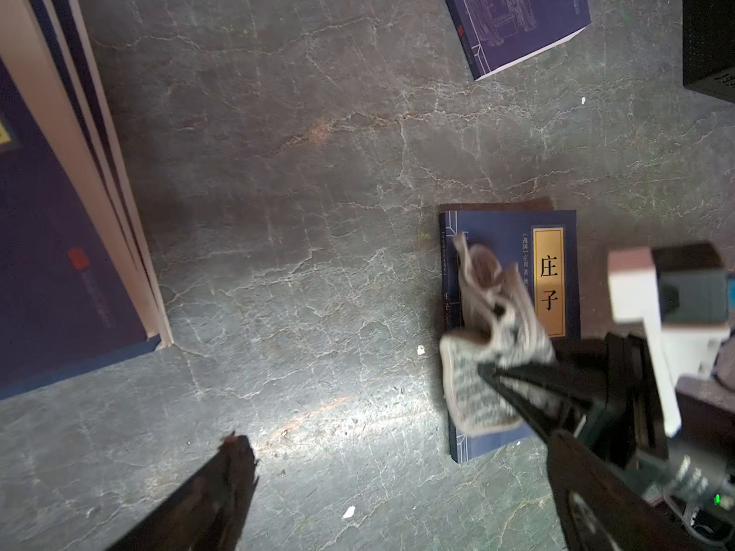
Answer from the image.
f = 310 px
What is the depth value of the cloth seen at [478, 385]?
The distance from the camera to the cloth seen at [478, 385] is 23.4 cm.
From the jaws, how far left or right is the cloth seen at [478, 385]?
The left-right offset of the cloth seen at [478, 385] with respect to the end effector is 5.8 cm right.
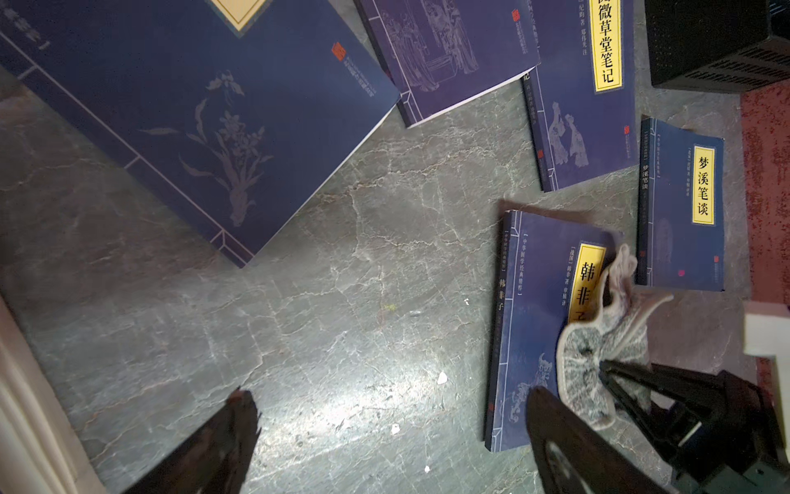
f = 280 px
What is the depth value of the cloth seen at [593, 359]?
The distance from the camera to the cloth seen at [593, 359] is 26.0 cm.
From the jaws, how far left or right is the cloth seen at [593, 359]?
The left-right offset of the cloth seen at [593, 359] with respect to the end effector is 18.9 cm right.
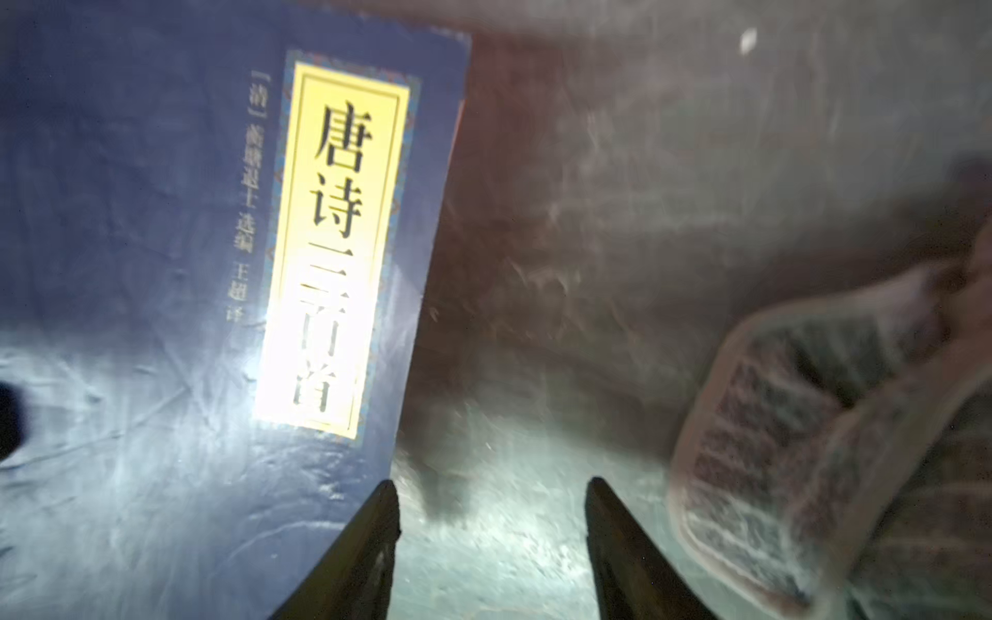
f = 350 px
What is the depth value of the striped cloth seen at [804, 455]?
The distance from the camera to the striped cloth seen at [804, 455] is 13.1 cm.
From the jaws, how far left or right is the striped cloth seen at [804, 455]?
The left-right offset of the striped cloth seen at [804, 455] with respect to the end effector is 11.8 cm right.
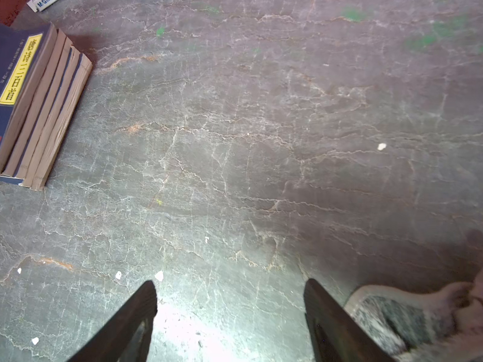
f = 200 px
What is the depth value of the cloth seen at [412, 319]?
The distance from the camera to the cloth seen at [412, 319] is 14.0 cm.
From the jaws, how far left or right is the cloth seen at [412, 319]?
The left-right offset of the cloth seen at [412, 319] with respect to the end effector is 12.7 cm right.
